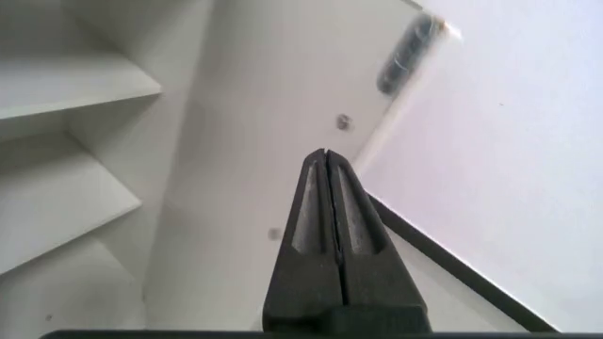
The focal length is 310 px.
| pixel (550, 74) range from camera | 419 mm |
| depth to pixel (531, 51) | 422 mm |
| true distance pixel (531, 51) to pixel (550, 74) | 42 mm |
